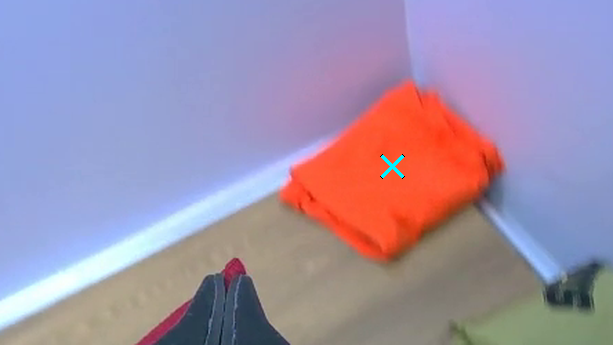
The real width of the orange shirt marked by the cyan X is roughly 0.213 m.
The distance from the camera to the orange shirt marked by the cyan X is 0.666 m.
